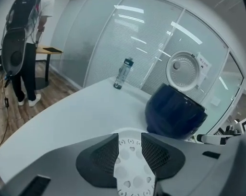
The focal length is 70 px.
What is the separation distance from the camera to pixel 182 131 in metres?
0.207

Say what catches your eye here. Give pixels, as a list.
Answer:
- perforated tray (132, 166)

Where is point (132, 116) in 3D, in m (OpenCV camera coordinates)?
(0.046, 0.092, 0.353)

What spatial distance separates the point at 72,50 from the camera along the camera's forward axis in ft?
4.382

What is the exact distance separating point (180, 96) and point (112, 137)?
0.804 feet

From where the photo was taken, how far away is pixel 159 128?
26.0 centimetres

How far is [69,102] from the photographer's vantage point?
0.254 m

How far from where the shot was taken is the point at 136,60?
3.418ft

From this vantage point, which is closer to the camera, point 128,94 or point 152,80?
point 128,94

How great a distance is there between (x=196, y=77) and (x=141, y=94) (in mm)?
503

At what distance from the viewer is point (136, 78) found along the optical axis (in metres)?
1.136

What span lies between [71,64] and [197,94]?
2.683 metres

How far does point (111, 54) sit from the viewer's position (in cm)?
113.0

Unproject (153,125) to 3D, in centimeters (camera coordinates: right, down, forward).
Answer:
(12.9, 11.8, 28.1)

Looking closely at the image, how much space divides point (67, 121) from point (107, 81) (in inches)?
19.19

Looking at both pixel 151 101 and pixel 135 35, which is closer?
pixel 151 101

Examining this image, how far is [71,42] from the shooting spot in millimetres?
1278

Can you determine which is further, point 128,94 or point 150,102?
point 128,94
